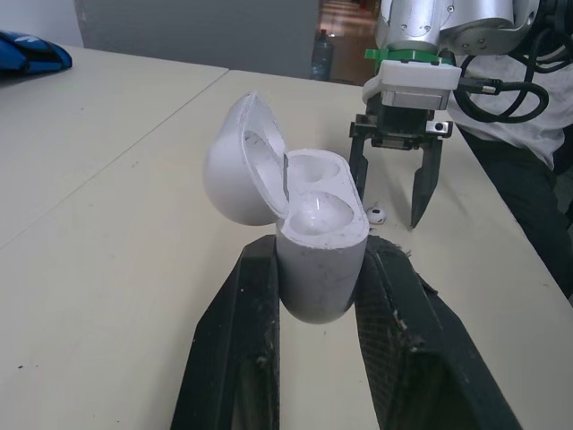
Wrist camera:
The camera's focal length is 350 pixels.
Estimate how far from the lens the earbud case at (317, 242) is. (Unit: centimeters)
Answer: 7.1 cm.
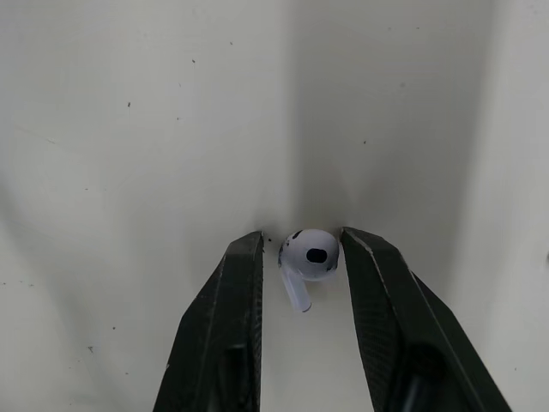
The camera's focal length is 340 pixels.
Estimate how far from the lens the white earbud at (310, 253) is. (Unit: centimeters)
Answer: 9.4 cm.
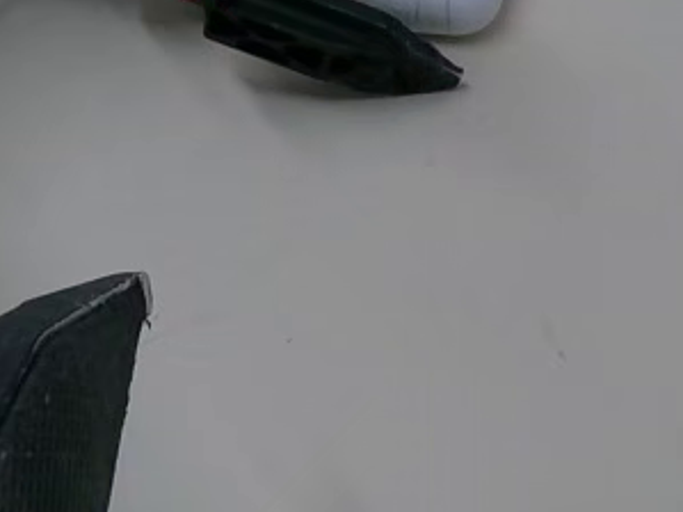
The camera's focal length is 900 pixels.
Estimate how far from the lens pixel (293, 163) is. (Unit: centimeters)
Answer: 26.3 cm.
